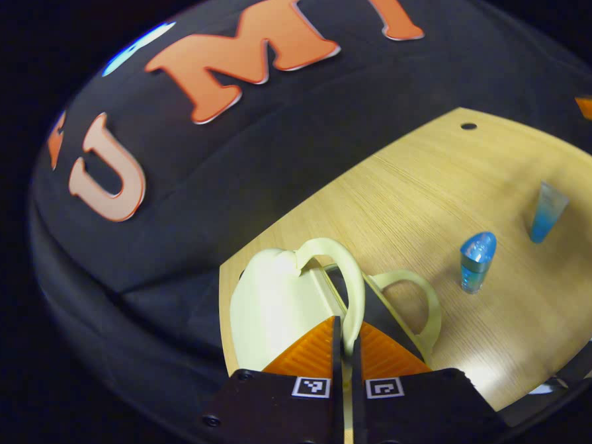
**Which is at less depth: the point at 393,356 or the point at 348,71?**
The point at 393,356 is nearer.

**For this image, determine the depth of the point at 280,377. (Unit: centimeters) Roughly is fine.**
About 6 centimeters from the camera.

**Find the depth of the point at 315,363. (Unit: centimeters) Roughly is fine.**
Its depth is about 7 centimeters.

